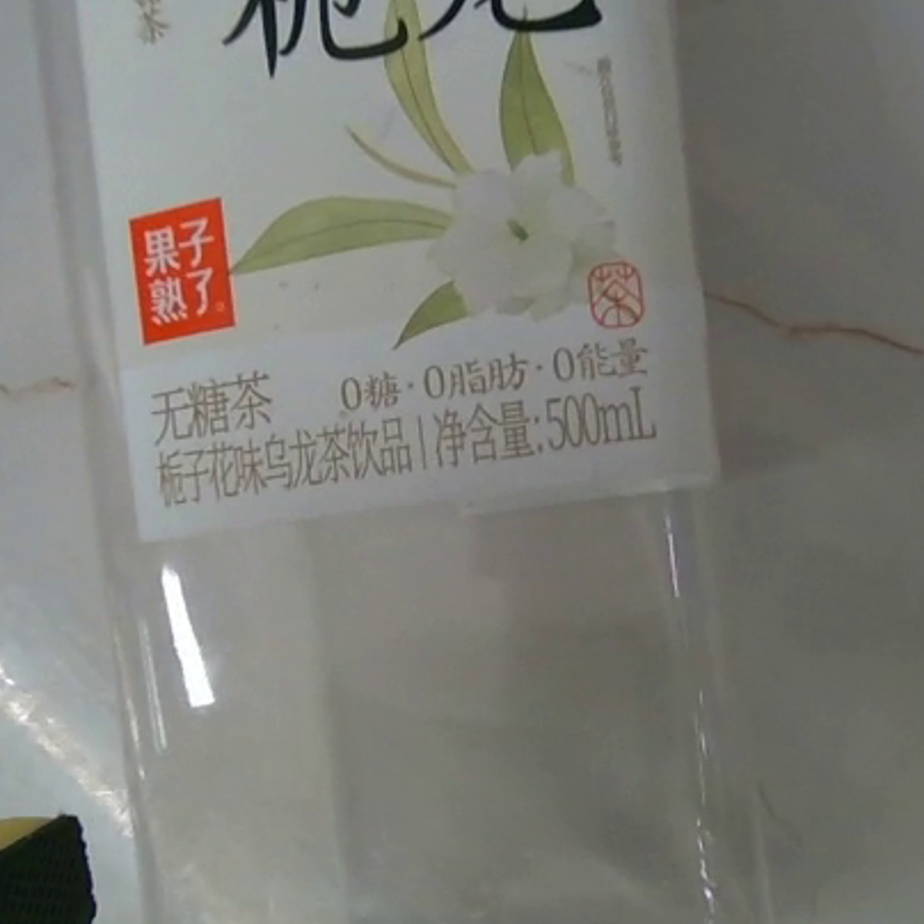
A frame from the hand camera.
Operator: As seen in this image, should the gripper go up or down to move toward the bottle?
Robot: up
Operator: Given a maximum fingertip travel of 5.3 in, is the white label out of reach of the gripper? Yes or no?
Robot: no
Operator: So, is the bottle currently right of my fingers? Yes or no?
Robot: no
